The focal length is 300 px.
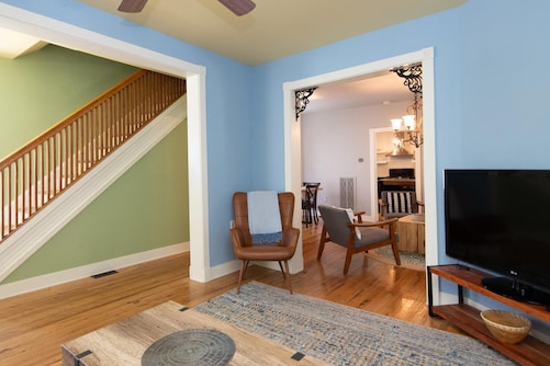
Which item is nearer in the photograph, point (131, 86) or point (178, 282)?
point (178, 282)

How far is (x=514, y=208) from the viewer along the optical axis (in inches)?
84.0

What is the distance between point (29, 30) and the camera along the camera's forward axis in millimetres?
2107

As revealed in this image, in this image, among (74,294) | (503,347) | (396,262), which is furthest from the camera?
(396,262)

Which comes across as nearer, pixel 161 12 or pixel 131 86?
pixel 161 12

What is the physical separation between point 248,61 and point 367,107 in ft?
14.1

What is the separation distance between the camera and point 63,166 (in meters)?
3.61

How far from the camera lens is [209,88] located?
3.48 m

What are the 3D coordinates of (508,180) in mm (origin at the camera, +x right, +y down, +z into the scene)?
(1587, -26, 2155)

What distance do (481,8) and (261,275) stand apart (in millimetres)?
3378

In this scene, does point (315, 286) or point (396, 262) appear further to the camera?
point (396, 262)

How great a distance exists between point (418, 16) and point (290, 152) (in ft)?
6.16

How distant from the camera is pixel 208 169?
3.49 m

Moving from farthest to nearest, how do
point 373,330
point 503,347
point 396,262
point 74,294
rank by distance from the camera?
1. point 396,262
2. point 74,294
3. point 373,330
4. point 503,347

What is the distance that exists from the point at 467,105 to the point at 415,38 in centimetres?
80

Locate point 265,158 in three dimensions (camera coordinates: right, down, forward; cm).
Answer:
(-15, -34, 397)

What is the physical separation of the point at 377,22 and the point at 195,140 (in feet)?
7.39

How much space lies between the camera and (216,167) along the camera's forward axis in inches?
142

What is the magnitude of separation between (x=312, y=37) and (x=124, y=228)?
339cm

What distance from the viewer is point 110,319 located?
2.54m

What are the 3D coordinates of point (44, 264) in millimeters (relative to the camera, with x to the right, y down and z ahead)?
(-2583, 908, 3236)

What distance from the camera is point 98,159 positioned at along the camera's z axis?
378 cm

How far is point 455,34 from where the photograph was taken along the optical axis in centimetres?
267
